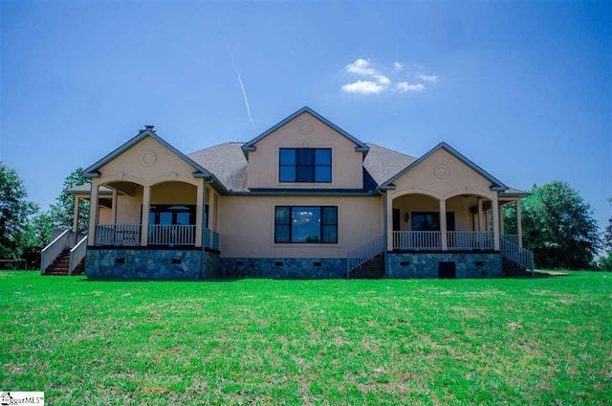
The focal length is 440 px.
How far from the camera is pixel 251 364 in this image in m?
5.59

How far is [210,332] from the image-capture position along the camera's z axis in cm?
684

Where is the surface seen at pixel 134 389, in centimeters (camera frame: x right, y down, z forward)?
(-193, 209, 494)

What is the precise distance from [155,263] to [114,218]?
3.65 m

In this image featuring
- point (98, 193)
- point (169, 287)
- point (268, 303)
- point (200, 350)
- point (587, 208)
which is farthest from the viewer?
point (587, 208)

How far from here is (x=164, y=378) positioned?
17.0ft

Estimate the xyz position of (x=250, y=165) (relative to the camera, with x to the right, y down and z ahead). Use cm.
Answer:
(-258, -174, 2028)

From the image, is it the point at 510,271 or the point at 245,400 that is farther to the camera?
the point at 510,271

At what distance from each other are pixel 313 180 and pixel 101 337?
47.2ft

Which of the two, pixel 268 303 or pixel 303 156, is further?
pixel 303 156

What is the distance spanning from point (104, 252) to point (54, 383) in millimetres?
12642

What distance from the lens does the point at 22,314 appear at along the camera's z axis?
8062 millimetres

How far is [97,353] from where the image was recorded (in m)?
5.92

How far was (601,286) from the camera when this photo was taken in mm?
12625

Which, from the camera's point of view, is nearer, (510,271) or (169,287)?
(169,287)

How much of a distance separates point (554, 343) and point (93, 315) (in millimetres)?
7629

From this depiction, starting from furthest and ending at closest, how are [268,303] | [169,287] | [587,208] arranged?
[587,208]
[169,287]
[268,303]

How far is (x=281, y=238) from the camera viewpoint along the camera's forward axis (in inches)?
779

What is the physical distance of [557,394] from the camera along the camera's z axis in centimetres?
491

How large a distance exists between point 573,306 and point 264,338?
647 cm

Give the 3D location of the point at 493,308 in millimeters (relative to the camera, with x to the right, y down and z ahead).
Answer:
(3706, 2084, 8672)

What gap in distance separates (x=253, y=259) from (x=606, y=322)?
14.1m

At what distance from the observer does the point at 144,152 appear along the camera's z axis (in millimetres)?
17547
